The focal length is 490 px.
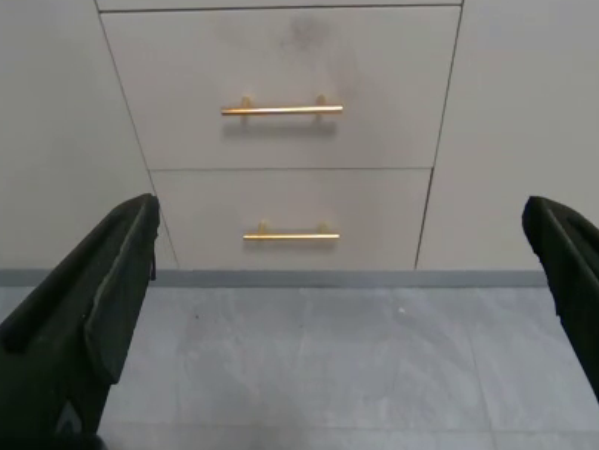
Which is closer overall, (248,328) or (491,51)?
(491,51)

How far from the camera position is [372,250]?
0.884m

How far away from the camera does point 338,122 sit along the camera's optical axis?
68.5cm

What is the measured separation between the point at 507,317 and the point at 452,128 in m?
0.385

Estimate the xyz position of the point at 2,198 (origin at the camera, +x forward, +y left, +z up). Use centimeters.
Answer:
(81.2, 49.5, 4.5)

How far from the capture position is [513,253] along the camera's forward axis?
2.917 ft

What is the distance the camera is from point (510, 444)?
2.401 feet

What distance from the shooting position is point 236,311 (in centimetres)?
93.0

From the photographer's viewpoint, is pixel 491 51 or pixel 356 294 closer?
pixel 491 51

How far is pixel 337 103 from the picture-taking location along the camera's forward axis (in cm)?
66.3

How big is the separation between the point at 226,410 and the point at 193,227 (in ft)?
1.019

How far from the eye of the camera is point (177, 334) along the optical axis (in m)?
0.907

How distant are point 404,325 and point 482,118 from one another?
39.2cm

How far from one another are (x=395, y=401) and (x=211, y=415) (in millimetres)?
301

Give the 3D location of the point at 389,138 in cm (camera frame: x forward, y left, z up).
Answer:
(70.7, -13.1, 12.6)

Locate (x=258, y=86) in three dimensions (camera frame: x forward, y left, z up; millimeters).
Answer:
(645, 54, 184)

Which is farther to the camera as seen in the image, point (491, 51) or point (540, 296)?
point (540, 296)

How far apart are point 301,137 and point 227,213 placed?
0.200 meters

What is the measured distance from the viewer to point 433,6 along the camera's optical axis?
57.1 centimetres

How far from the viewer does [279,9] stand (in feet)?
1.882

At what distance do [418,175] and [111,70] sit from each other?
0.465 metres
